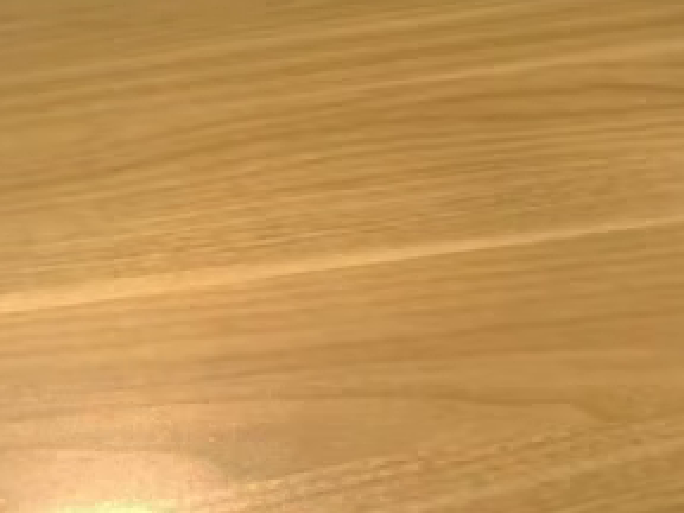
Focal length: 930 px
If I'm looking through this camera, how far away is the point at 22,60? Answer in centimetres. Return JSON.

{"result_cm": 43.1}

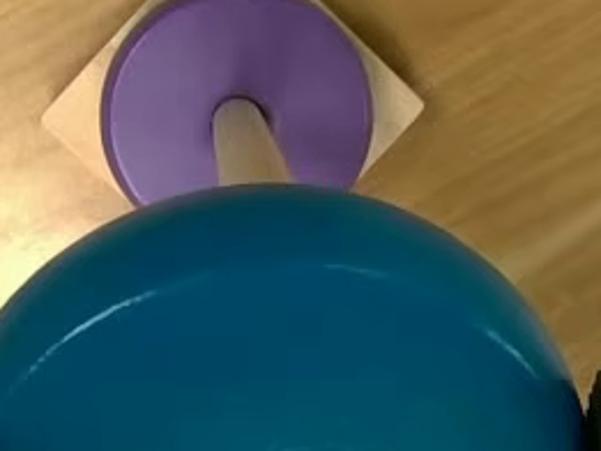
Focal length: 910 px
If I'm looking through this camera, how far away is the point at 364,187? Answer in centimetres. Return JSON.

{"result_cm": 30.0}

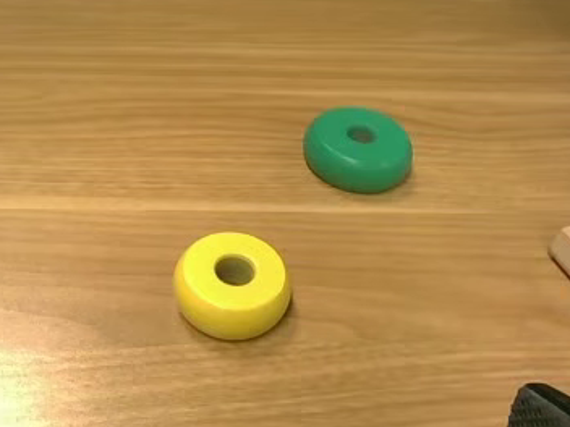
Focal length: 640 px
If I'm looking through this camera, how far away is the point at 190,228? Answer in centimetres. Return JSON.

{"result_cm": 29.9}

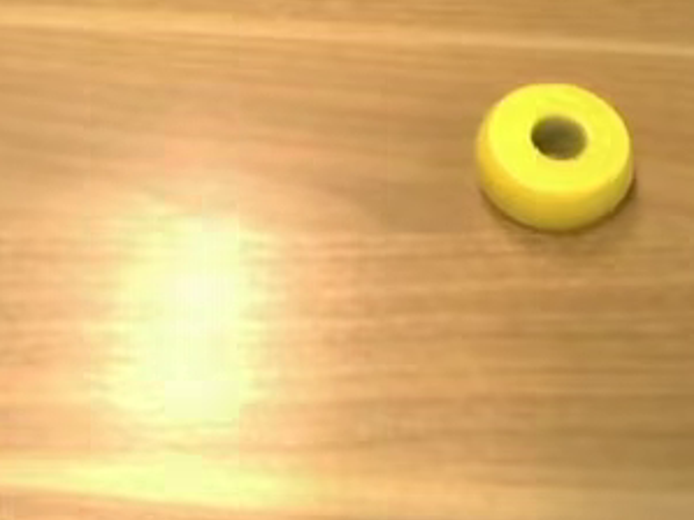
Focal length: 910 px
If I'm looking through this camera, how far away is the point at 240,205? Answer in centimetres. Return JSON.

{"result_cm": 28.2}

